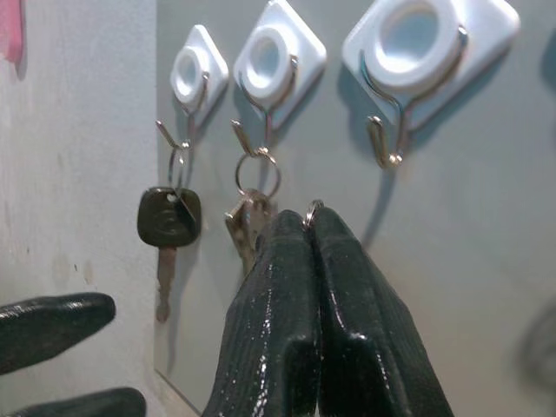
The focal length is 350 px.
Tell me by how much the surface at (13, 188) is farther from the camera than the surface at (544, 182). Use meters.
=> Around 0.495 meters, I think.
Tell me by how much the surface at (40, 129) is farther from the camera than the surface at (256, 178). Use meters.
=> Around 0.301 meters, I think.
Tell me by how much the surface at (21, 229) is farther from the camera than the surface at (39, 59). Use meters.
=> Around 0.173 meters, I think.
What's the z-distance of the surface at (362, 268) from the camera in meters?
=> About 0.069 meters from the camera.
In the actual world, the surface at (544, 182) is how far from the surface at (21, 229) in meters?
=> That's roughly 0.719 meters.
